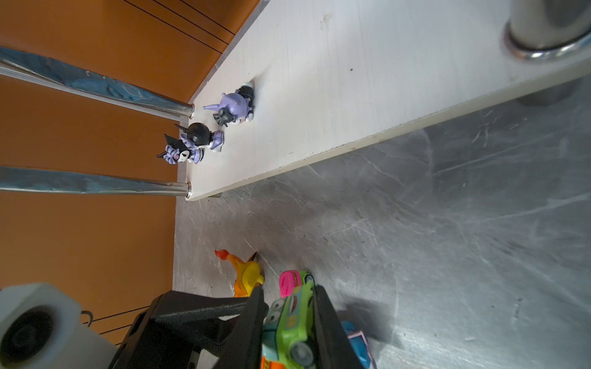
How far is pixel (x=319, y=63) from where the picture was taken?
(A) 18 cm
(B) 33 cm
A
How far off is pixel (x=57, y=225) from whoever took this picture?
(A) 18 cm
(B) 31 cm
(C) 54 cm
C
Estimate the true distance between pixel (x=249, y=328) and pixel (x=301, y=121).
(A) 16 cm
(B) 8 cm
A
Give the depth of pixel (x=51, y=121) relative to the camera.
(A) 57 cm
(B) 36 cm
(C) 141 cm
(D) 90 cm
A
In this image, is pixel (x=317, y=133) over 7.3 cm away from the camera?
(A) No
(B) Yes
B
Along the viewing direction, how far away is pixel (x=408, y=41)?
(A) 54 cm
(B) 26 cm
(C) 13 cm
C
is the camera less than 10 cm away from pixel (x=301, y=121)
(A) Yes
(B) No
B
Measure the straight-line distance from pixel (x=57, y=225) to pixel (x=317, y=133).
(A) 51 cm
(B) 74 cm
B
